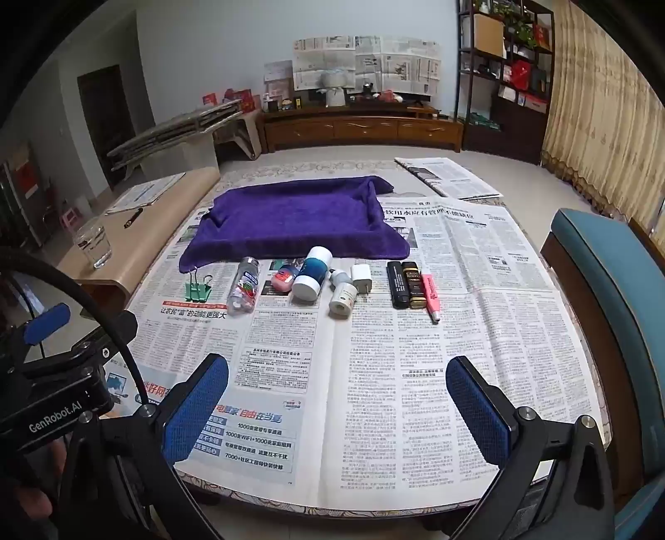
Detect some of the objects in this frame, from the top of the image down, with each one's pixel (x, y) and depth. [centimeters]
1. purple towel: [344, 216]; 46.7 cm
2. white power adapter: [361, 278]; 33.1 cm
3. pink highlighter: [282, 281]; 34.4 cm
4. blue white bottle: [306, 286]; 31.9 cm
5. green binder clip: [195, 291]; 36.4 cm
6. black marker: [399, 292]; 32.8 cm
7. clear plastic bottle: [241, 298]; 31.9 cm
8. pink highlighter: [433, 305]; 31.0 cm

